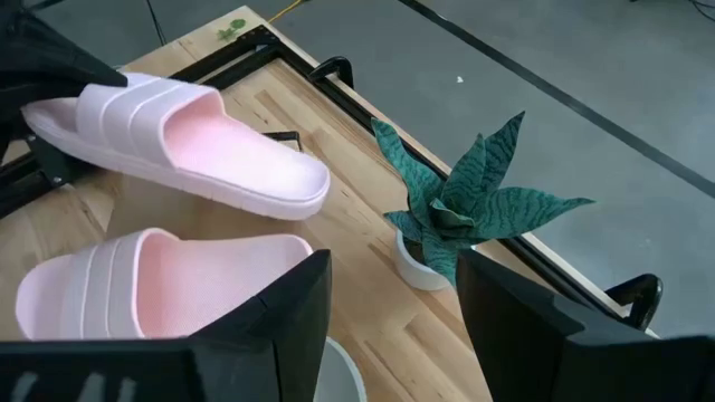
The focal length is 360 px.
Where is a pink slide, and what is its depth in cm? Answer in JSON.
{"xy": [152, 128], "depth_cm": 27.4}
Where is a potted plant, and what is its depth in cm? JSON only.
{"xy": [489, 216], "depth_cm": 35.2}
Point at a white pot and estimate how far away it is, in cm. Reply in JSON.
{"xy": [418, 274], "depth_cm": 44.2}
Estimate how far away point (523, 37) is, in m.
2.143
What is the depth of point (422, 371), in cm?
43.7
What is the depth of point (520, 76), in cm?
197.5
